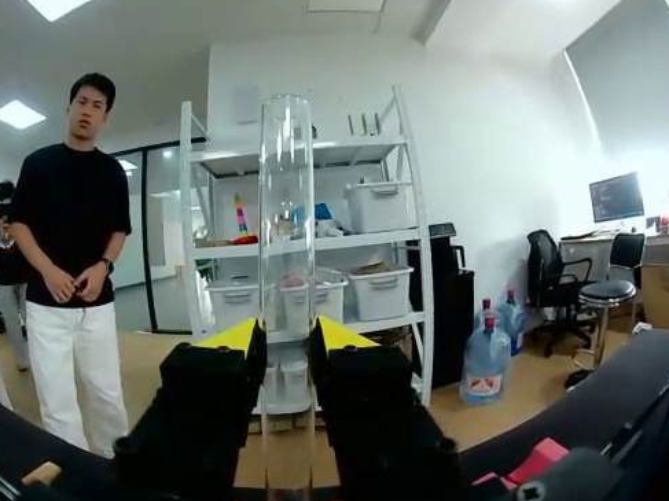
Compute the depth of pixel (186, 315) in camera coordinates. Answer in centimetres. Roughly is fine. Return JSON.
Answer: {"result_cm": 297}
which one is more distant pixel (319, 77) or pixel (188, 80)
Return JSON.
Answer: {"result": "pixel (188, 80)"}
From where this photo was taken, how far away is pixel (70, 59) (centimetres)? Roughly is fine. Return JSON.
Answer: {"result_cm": 121}
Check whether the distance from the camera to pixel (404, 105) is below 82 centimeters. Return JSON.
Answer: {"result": false}
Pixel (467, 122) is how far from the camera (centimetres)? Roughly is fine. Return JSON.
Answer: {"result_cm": 186}
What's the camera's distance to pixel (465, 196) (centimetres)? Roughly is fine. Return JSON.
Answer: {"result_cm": 187}
